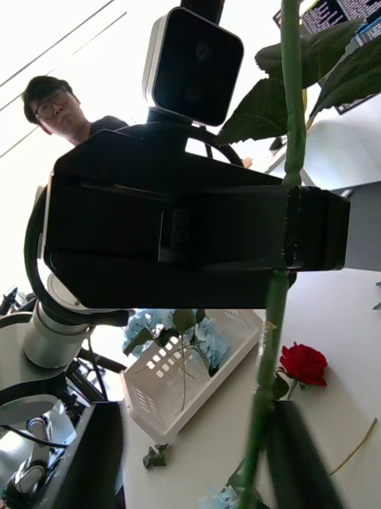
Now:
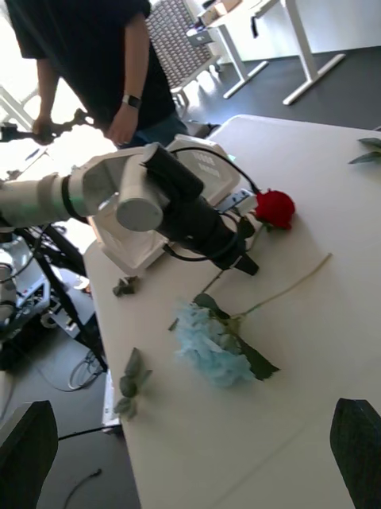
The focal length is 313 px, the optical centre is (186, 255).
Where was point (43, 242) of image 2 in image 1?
[76, 400]
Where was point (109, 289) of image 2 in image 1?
[140, 460]
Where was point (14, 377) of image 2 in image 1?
out of view
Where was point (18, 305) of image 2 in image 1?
[49, 465]
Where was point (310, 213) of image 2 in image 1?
[344, 366]
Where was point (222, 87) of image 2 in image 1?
hidden
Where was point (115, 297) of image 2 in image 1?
[145, 471]
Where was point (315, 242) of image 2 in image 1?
[356, 402]
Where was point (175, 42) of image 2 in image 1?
hidden
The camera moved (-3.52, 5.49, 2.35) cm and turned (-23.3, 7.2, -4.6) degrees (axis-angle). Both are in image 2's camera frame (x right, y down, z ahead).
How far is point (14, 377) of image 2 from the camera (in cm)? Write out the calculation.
Match in image 1: out of view, so can't triangulate
Estimated depth ≈ 229.5 cm
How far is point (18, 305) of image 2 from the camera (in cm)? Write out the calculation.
Match in image 1: (49, 465)
Lens distortion: small
Without the rotation = (49, 465) rotated by (23.3, -7.2, 4.6) degrees = (15, 309)
Shift in y = 309 - 305 = 4 px, too small to triangulate
Estimated depth ≈ 257.1 cm
